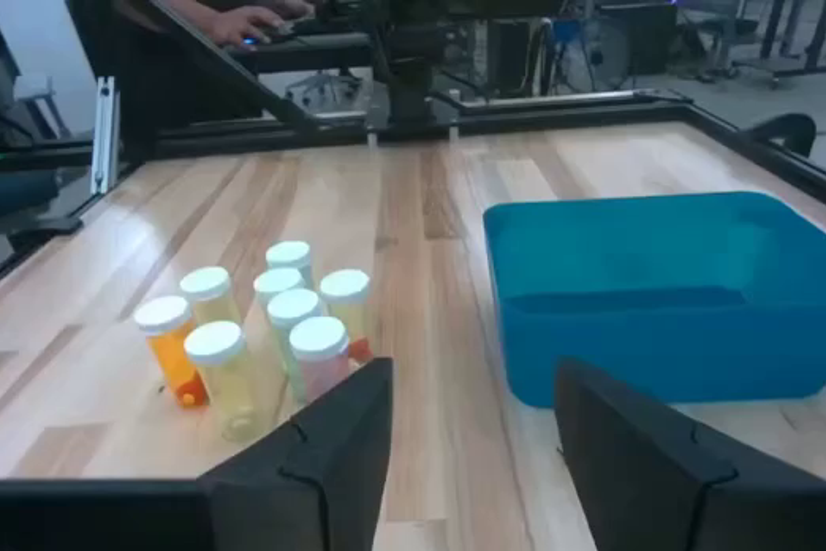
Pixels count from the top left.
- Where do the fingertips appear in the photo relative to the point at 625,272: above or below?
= below
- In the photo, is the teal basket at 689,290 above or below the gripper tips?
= above
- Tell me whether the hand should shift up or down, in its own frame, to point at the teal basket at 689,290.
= down
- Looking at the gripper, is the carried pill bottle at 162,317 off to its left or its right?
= left
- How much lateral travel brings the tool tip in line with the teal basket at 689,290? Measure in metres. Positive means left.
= -0.171
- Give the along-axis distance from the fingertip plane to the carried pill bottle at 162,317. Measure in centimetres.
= 14.4
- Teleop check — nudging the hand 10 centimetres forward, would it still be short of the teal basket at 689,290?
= yes
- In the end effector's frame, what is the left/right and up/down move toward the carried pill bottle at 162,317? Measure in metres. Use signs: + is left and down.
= 0.147, 0.050
